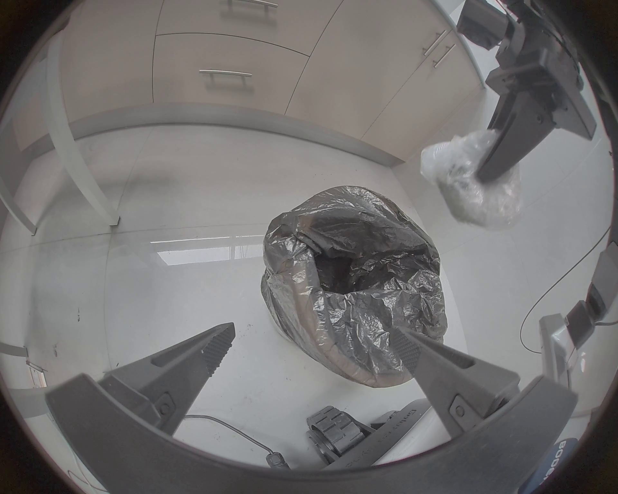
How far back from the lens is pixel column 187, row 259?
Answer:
About 295 mm.
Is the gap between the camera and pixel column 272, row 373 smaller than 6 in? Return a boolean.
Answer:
False
